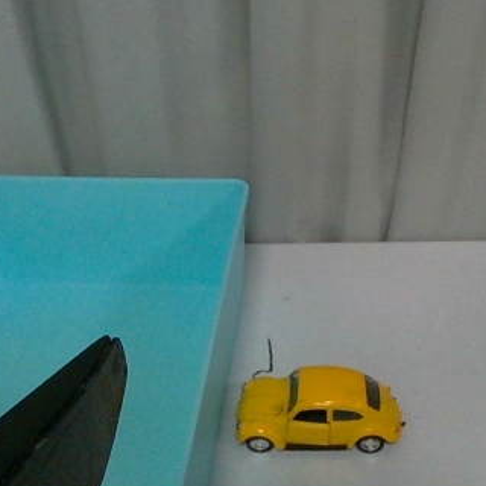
Prompt: If this photo were printed across a two-page spread, which page would the yellow toy car be on, right or left?
Response: right

Prompt: To slide the yellow toy car toward the centre of the photo, which side of it should I push, right or left?
Response: right

